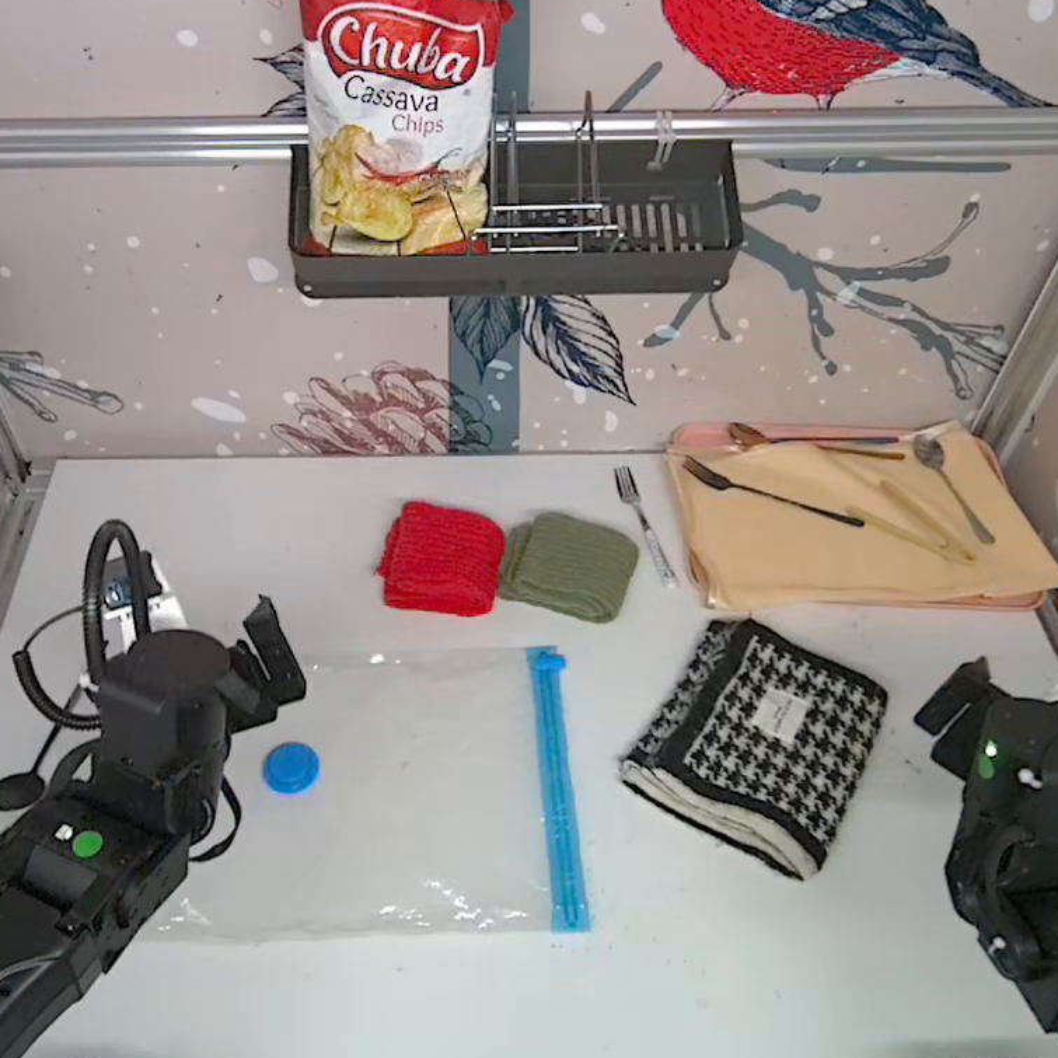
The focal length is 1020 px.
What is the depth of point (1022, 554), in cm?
112.7
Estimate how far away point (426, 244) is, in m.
0.919
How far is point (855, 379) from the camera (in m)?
1.232
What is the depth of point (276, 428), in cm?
126.4
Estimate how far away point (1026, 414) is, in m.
1.199
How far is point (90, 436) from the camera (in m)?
1.266
